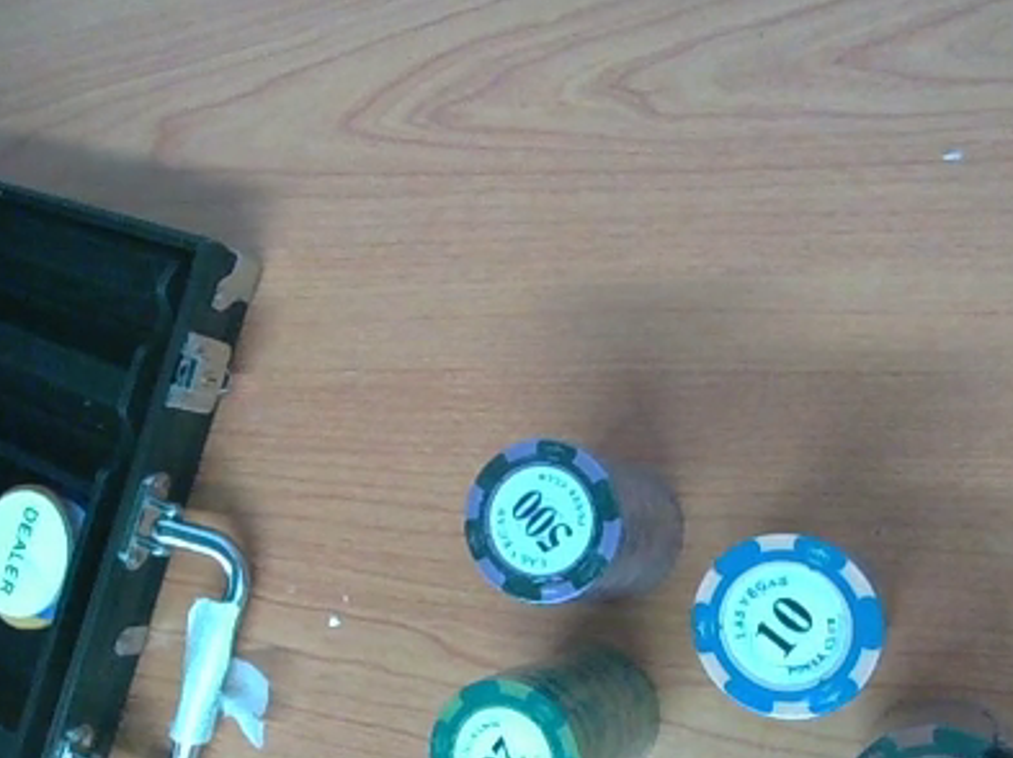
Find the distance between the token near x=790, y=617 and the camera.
I'd estimate 21.9cm.

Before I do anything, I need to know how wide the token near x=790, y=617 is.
Somewhere near 3.9cm.

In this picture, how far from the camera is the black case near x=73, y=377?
39.8cm or so.

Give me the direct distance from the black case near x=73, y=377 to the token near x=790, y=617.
Estimated: 29.3cm.

